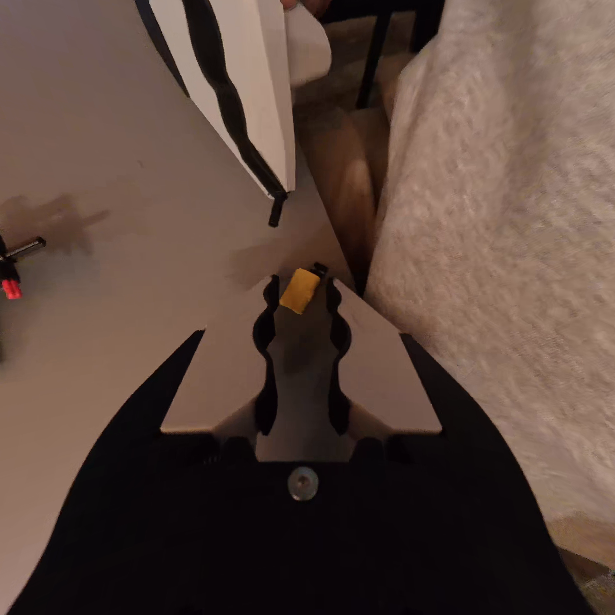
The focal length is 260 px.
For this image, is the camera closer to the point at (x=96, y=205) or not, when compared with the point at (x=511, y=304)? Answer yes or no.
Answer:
no
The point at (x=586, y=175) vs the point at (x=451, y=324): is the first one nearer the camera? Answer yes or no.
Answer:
yes
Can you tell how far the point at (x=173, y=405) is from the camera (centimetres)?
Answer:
6.9 cm
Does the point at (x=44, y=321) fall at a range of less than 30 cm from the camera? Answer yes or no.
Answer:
yes
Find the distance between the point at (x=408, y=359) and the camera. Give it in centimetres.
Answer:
8.4 cm
